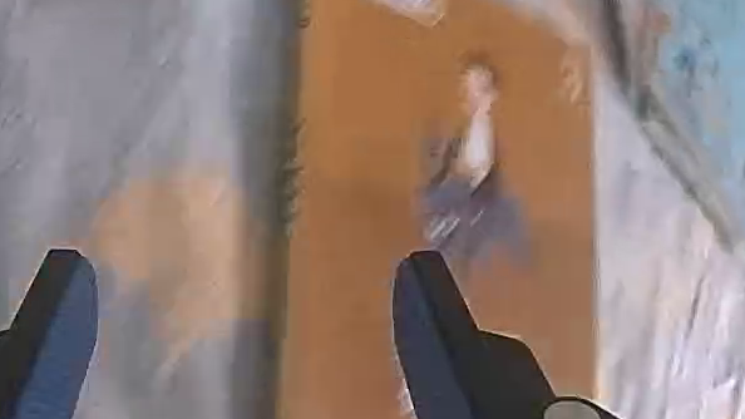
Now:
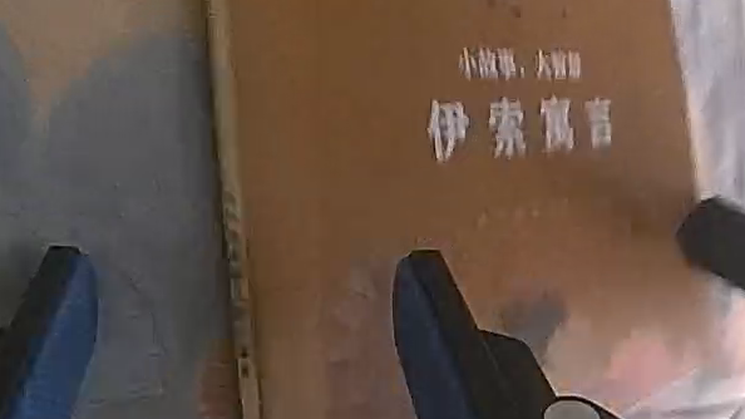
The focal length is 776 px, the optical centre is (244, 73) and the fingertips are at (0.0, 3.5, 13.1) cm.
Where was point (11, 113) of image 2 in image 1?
[142, 368]
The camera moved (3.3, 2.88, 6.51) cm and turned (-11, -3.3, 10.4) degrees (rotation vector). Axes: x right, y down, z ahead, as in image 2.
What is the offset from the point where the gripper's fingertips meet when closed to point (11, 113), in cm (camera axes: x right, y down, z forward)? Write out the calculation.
Same point in image 1: (142, 368)
Lens distortion: large, but it has little effect on this depth
Without the rotation = (142, 368) rotated by (11, 3.3, -10.4) degrees = (230, 216)
Shift in x = 230 − 11 = 219 px
Pixels from centre = 230 − 244 = -14 px
Depth = (focal length × move right − pixels from centre × move ahead) ÷ shift = (776 × 3.3 − (-14) × 6.51) ÷ 219 = (2560.8 − (-91.14)) ÷ 219 = 2651.94 ÷ 219 = 12.1 cm
Right of the camera = (x − centre x) × depth ÷ focal length = (11 − 244) × 12.1 ÷ 776 = -3.6 cm
Down from the camera = (y − centre y) × depth ÷ focal length = (113 − 73) × 12.1 ÷ 776 = 0.6 cm
Offset = (right, down, depth) − fingertips = (-3.6, 0.6, 12.1) − (0.0, 3.5, 13.1) = (-3.6, -2.9, -1.0) cm
If I closed now, would that point be between the fingertips? no
